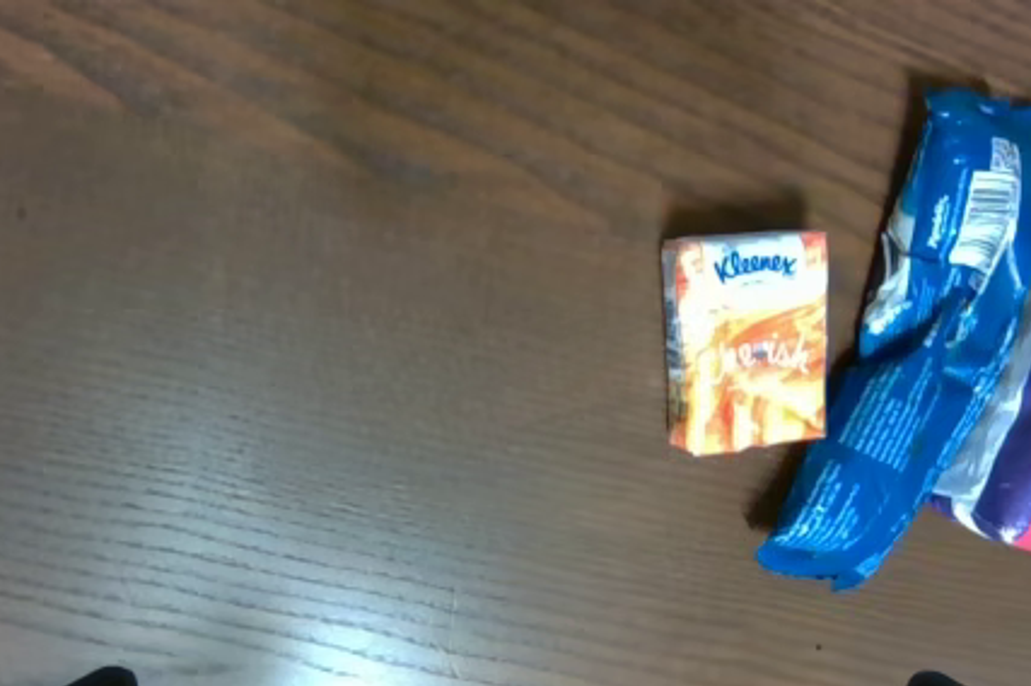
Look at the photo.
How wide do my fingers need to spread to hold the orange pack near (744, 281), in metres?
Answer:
0.055 metres.
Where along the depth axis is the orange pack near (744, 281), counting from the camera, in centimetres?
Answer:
25.9 centimetres.
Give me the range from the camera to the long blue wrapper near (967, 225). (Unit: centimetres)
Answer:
26.8 centimetres.
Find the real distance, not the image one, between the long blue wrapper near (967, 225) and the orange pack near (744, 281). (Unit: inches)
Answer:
3.3 inches.
